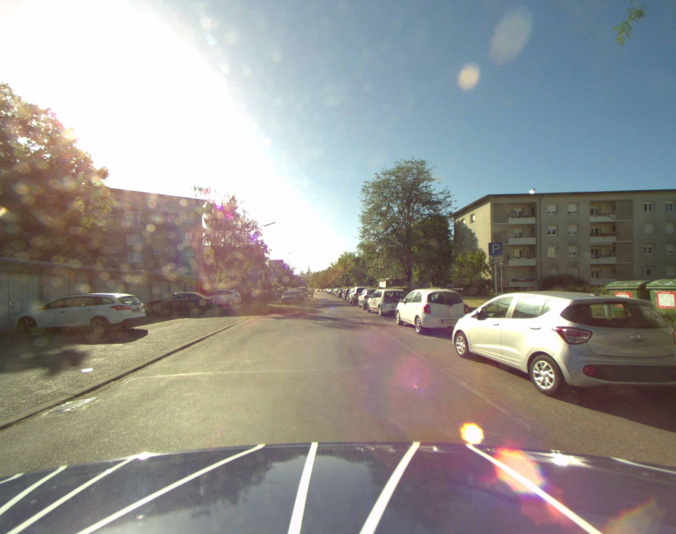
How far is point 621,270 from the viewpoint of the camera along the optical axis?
42501 mm

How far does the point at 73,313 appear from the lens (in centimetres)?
1024

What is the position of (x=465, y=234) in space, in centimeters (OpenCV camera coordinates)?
(1928, -472, 4879)

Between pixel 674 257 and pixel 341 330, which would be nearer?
pixel 341 330

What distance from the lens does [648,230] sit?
43.0 meters

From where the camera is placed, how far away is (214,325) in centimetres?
1389

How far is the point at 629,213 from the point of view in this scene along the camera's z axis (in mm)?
43070

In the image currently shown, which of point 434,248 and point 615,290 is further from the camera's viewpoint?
point 434,248

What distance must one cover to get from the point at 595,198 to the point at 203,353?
51.7 metres

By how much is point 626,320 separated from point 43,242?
3392cm

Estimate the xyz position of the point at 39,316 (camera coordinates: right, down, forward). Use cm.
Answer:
(-1100, 180, 1008)

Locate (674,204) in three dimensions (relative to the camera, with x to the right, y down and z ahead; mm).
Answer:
(43072, -7756, 43288)

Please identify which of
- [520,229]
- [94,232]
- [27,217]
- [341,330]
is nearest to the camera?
[341,330]

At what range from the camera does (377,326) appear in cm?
1271

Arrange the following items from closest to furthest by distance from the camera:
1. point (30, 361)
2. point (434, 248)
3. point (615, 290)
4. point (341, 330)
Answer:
point (30, 361)
point (341, 330)
point (615, 290)
point (434, 248)

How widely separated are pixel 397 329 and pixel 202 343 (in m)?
7.35

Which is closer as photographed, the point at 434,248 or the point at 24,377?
the point at 24,377

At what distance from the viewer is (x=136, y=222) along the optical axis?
43.9 m

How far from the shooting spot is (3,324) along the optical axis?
1039 cm

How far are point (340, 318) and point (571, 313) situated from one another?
1223 centimetres

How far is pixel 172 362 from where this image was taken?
702 centimetres

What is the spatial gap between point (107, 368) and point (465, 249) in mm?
49239

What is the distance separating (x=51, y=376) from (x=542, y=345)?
29.3 feet
